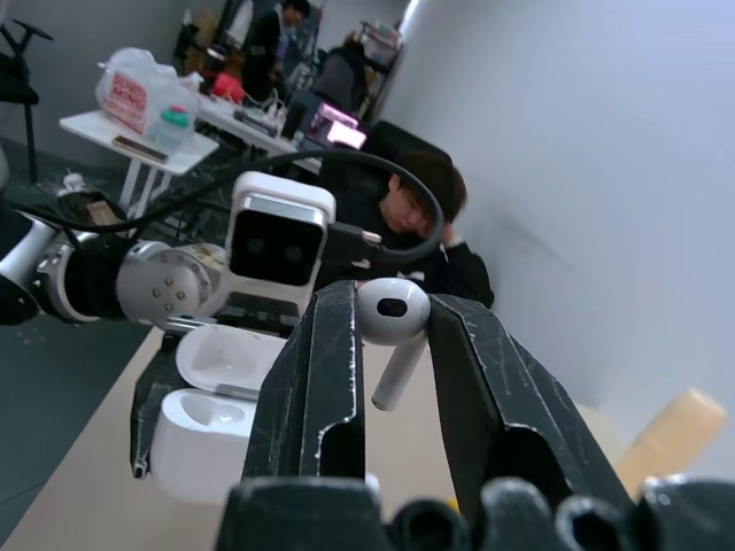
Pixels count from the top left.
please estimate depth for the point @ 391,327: 97 millimeters
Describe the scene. A black gripper holds a white earbud above a light-coloured table, while another robot arm holds an open white case nearby. Behind them, a person in dark clothing sits with their head leaning on a hand. Farther back are other people, a cluttered desk and a small white table with a plastic bag on it.
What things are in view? A white earbud, an open white case, black gripper fingers, another robot arm, a table, a plastic bag, chairs and a few people are in view.
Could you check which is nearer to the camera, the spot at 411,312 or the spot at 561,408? the spot at 561,408
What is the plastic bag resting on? A small white table
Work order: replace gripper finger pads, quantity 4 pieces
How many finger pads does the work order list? 4 pieces
